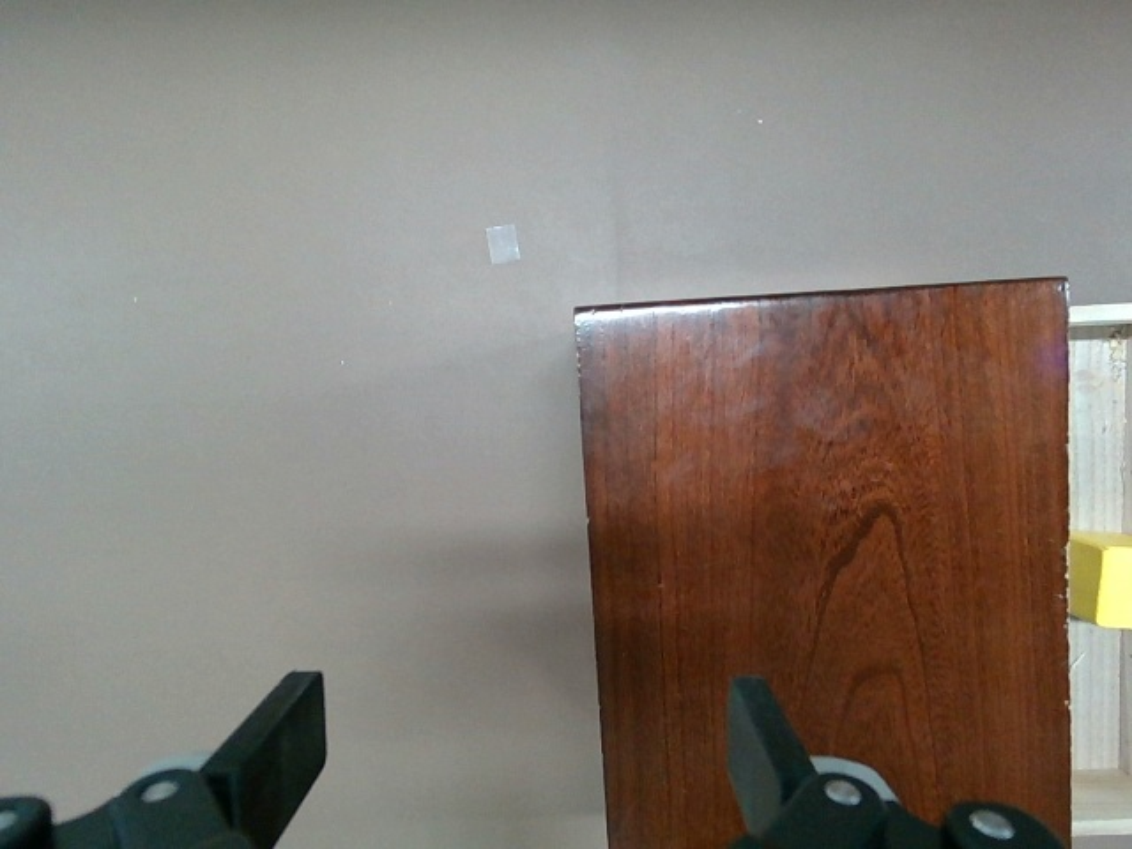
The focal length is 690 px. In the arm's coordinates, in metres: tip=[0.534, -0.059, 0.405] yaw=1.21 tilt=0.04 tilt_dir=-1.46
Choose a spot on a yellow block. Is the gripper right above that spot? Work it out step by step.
Yellow block: at (1099, 556)
Where the gripper would land: (579, 453)
Error right in the picture ~ 0.308 m
Error up in the picture ~ -0.040 m
Picture right, in the arm's axes = (cos(yaw), sin(yaw)) = (cos(1.21), sin(1.21)) = (0.353, 0.936)
Picture up, in the arm's axes = (-sin(yaw), cos(yaw)) = (-0.936, 0.353)
Move = error right * picture right + error up * picture up = 0.308 * (0.353, 0.936) + (-0.040) * (-0.936, 0.353) = (0.146, 0.274) m
Goal = tip + move = (0.534, -0.059) + (0.146, 0.274) = (0.680, 0.215) m
Distance to move = sqrt(0.146**2 + 0.274**2) = 0.310 m
Lined up (within 0.02 m)? 0.310 >= 0.02, so no
